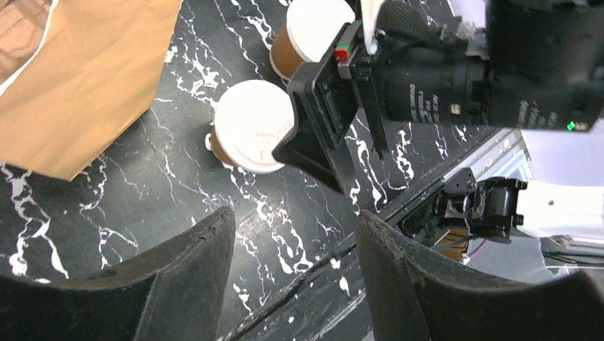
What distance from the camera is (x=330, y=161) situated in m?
0.21

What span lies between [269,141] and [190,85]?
0.465ft

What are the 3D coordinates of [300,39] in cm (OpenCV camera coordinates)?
(-0.1, -13.9, 34.3)

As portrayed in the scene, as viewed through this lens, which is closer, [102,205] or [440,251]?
[102,205]

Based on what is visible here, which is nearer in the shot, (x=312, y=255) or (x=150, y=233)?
(x=150, y=233)

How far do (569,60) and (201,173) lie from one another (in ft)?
1.11

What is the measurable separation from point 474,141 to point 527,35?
0.55 metres

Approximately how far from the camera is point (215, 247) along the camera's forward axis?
0.372ft

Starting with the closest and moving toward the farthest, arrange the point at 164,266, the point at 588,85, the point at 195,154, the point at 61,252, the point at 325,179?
the point at 164,266 < the point at 588,85 < the point at 325,179 < the point at 61,252 < the point at 195,154

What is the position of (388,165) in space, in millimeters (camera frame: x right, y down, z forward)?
(136, -8, 513)

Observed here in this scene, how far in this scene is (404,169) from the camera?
1.730 ft

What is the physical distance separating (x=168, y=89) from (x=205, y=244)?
316 mm

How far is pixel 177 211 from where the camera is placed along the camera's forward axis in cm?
36.1

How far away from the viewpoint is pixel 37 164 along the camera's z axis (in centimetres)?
20.3

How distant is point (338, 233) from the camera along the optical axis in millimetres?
458

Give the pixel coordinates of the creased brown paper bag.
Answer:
(77, 74)

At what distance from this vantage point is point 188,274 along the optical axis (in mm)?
86

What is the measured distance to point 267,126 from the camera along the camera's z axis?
310mm
